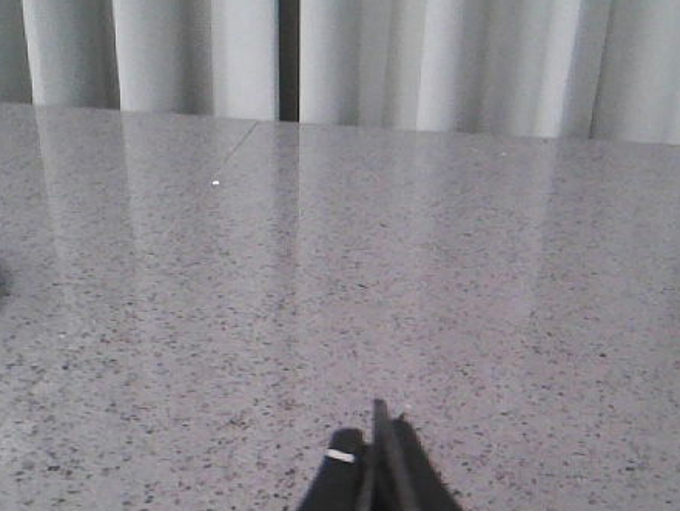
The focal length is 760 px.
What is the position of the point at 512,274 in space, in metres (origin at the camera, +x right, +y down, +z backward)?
(0.097, 0.010, -0.422)

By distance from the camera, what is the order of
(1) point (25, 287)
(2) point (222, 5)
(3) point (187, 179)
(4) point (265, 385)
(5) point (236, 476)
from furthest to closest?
(2) point (222, 5) > (3) point (187, 179) > (1) point (25, 287) > (4) point (265, 385) > (5) point (236, 476)

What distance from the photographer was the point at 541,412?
11.75 inches

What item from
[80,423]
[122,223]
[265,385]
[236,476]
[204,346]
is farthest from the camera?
[122,223]

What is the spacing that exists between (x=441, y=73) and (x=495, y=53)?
5.6 cm

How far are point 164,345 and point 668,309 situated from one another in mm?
253

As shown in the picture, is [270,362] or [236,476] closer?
[236,476]

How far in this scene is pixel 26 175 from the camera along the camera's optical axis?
55.5 centimetres

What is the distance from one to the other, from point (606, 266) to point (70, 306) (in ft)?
0.965

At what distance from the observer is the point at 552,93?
27.69 inches

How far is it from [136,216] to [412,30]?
34.3 centimetres

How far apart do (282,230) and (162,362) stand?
166mm

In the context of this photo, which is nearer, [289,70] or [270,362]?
[270,362]

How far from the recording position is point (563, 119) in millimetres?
710

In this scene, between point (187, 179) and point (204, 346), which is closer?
point (204, 346)

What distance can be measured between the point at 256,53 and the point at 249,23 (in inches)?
1.04

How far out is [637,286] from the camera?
414 mm

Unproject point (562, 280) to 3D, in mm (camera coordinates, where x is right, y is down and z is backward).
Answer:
(123, 14, -418)

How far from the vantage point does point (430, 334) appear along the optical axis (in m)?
0.355

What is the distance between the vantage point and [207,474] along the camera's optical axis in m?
0.258

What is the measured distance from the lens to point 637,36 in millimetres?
694

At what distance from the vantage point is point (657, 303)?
1.298 ft

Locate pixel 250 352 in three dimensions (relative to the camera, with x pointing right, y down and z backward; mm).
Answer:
(-39, 43, -334)
